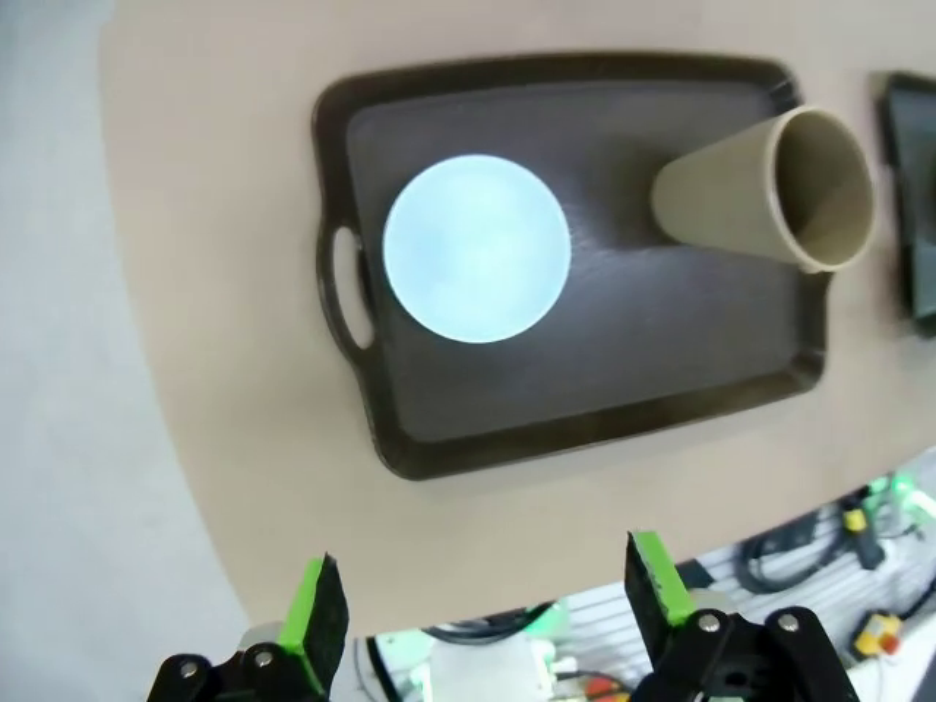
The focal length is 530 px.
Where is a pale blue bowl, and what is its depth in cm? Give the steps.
Location: (476, 233)
Edges: (476, 155), (476, 342)
Size in the image = 342 - 155 = 187 px
Real size ≈ 11.6 cm
Distance from the camera = focal length · real size / size in the image = 530 · 11.6 / 187 = 32.9 cm
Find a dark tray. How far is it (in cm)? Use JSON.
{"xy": [664, 335], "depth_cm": 39.7}
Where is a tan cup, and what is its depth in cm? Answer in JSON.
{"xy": [742, 179], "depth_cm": 23.7}
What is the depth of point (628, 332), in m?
0.394
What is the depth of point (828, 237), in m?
0.258
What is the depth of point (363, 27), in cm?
32.8
